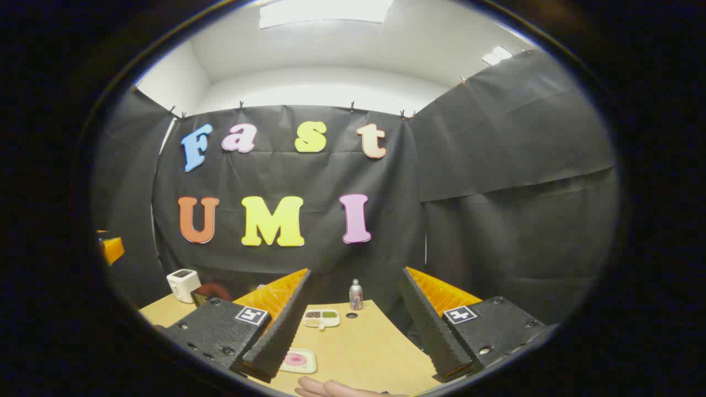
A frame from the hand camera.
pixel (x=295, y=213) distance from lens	958mm
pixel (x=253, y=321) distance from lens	61mm
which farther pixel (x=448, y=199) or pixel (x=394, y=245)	pixel (x=394, y=245)
